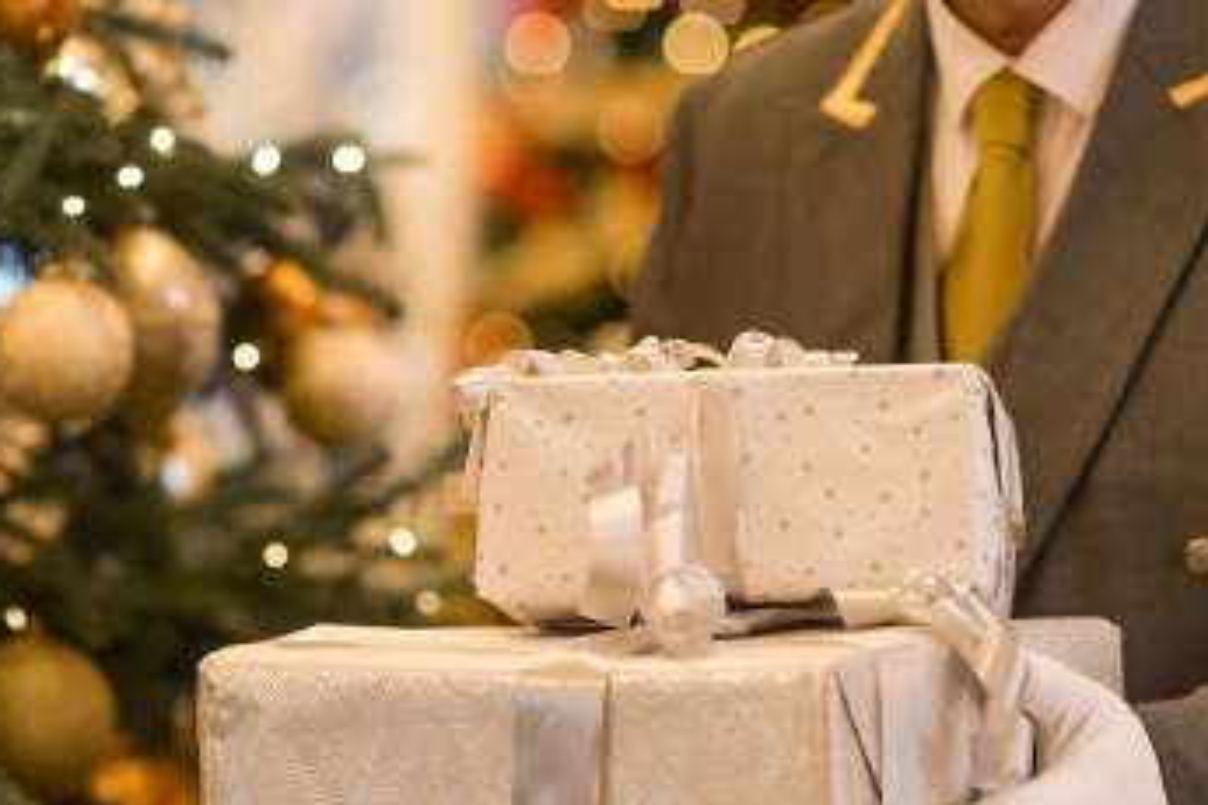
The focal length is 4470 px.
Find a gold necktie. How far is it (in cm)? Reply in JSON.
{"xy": [992, 222], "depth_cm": 216.8}
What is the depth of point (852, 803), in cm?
179.2
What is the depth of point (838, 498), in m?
1.887
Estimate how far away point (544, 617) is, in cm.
196.0
